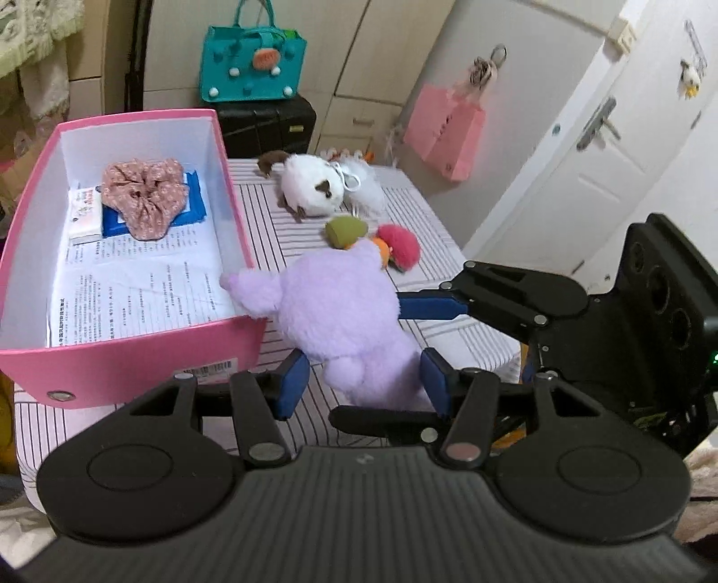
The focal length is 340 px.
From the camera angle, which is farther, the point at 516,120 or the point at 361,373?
the point at 516,120

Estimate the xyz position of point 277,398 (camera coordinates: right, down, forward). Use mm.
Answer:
(-29, 40, 105)

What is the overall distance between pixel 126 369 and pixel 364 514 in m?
0.203

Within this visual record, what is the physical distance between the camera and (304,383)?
0.440 feet

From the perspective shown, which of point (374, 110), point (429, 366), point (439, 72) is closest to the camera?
point (429, 366)

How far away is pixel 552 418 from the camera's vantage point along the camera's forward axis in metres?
0.068

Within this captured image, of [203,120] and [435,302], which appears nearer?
[435,302]

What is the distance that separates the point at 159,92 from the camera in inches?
31.50

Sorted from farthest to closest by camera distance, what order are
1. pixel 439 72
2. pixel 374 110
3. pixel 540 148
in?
pixel 374 110 > pixel 439 72 > pixel 540 148

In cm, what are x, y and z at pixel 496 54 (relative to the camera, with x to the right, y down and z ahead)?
(44.6, -74.4, 87.2)

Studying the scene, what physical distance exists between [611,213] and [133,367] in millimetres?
1713

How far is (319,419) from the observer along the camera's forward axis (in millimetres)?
272

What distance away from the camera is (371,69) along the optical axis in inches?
43.13

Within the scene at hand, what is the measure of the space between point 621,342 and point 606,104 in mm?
1002

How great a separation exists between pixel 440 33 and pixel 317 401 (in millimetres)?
1396

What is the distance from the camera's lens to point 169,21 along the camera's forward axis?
0.627 metres

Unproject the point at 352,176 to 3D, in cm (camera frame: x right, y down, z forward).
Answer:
(-1.3, -13.3, 42.6)

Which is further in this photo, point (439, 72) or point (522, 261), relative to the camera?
point (522, 261)

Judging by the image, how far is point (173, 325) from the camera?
270 mm

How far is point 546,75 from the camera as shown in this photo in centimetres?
73.4

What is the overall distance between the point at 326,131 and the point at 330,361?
4.240ft

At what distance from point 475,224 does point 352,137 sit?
65.6cm

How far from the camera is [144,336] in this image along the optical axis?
15.7cm
